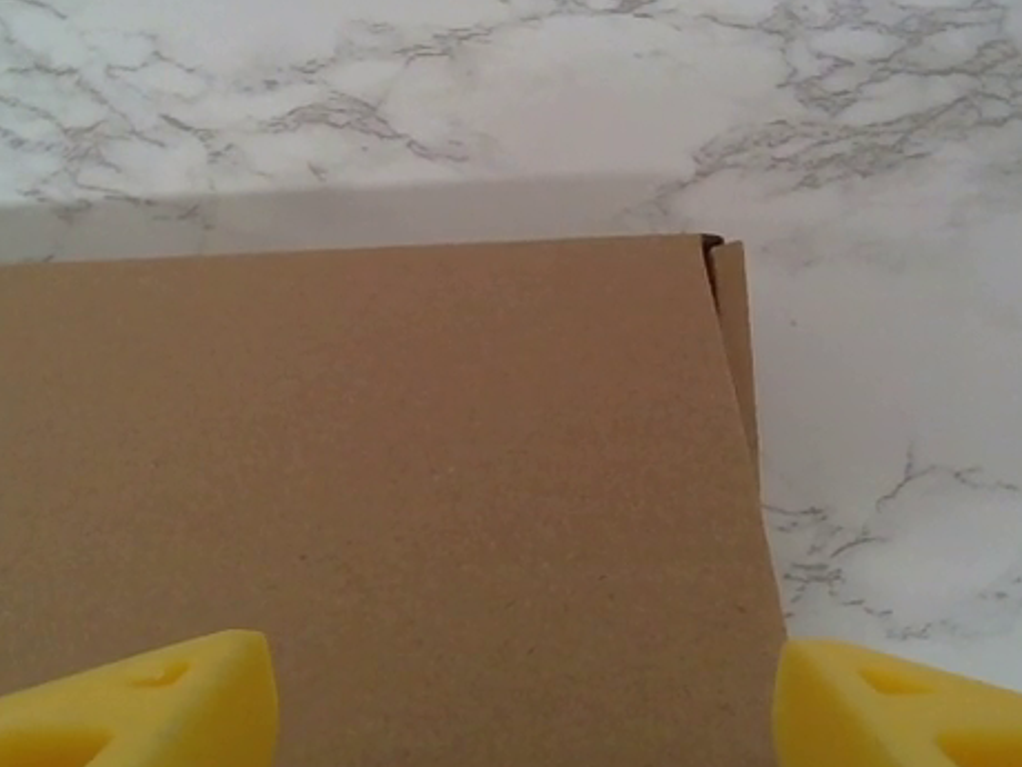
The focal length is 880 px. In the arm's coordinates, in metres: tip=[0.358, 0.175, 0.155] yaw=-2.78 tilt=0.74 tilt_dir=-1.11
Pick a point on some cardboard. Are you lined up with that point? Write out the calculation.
Cardboard: at (447, 467)
Spot straight below the gripper: (561, 653)
Offset right in the picture ≈ -0.024 m
Offset up in the picture ≈ 0.035 m
Picture right, in the arm's axes = (cos(yaw), sin(yaw)) = (cos(-2.78), sin(-2.78)) = (-0.935, -0.354)
Picture up, in the arm's axes = (-sin(yaw), cos(yaw)) = (0.354, -0.935)
Move = offset right * picture right + offset up * picture up = -0.024 * (-0.935, -0.354) + 0.035 * (0.354, -0.935) = (0.035, -0.024) m
Target = tip + move = (0.358, 0.175) + (0.035, -0.024) = (0.393, 0.151) m
Distance to move = sqrt(0.035^2 + (-0.024)^2) = 0.042 m
Lined up (within 0.02 m)? 0.042 >= 0.02, so no
